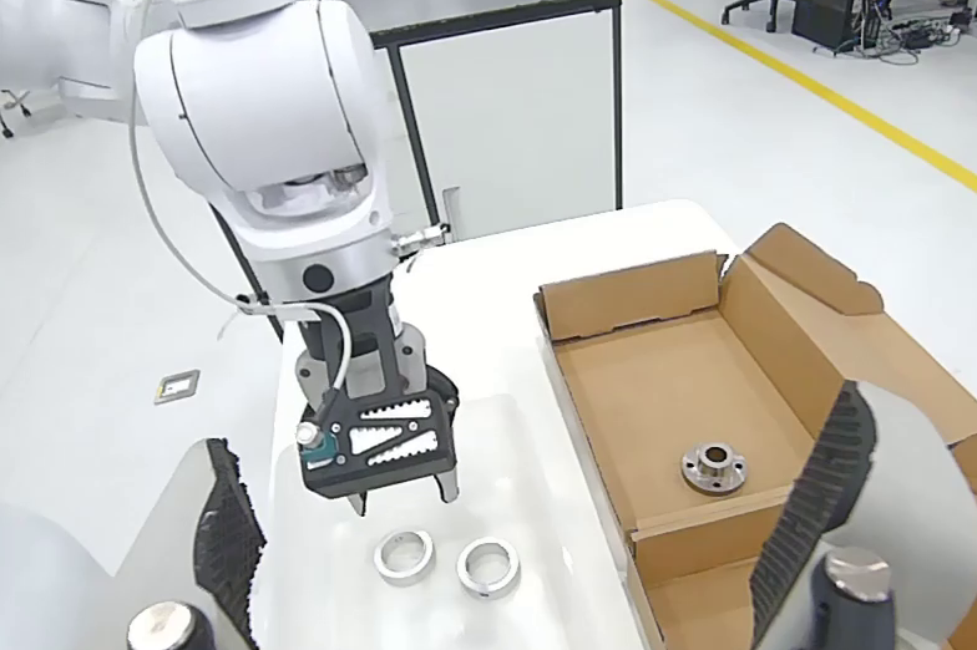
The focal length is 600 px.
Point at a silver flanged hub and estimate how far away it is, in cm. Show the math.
Position in the image: (714, 463)
Endpoints: (682, 470), (747, 470)
Span in pixels = 747 − 682 = 65 px
Physical span ≈ 5.8 cm
Depth = focal length × physical span ÷ span in pixels = 600 × 5.8 ÷ 65 = 53.5 cm
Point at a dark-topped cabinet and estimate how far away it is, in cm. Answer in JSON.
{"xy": [512, 6], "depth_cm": 92.6}
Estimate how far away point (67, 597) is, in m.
0.422
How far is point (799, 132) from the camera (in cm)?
250.3
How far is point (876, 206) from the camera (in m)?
2.066
